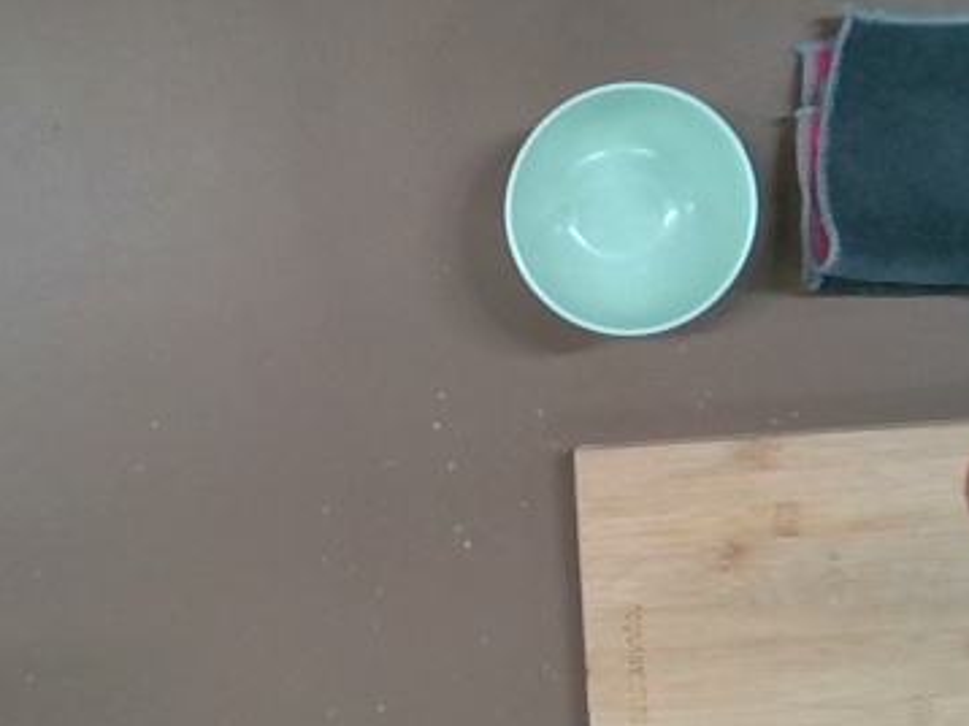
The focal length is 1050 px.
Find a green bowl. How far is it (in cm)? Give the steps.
Pixel: (632, 209)
Edges: (541, 297), (719, 119)
Size in pixels = √((719 − 541)² + (297 − 119)²) = 252 px
Real size ≈ 12.0 cm
Distance = focal length × real size ÷ size in pixels = 1050 × 12.0 ÷ 252 = 50.0 cm
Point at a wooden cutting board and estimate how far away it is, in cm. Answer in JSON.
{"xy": [799, 597], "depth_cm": 56.3}
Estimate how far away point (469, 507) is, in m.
0.583
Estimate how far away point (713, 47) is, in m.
0.544
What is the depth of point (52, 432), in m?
0.592
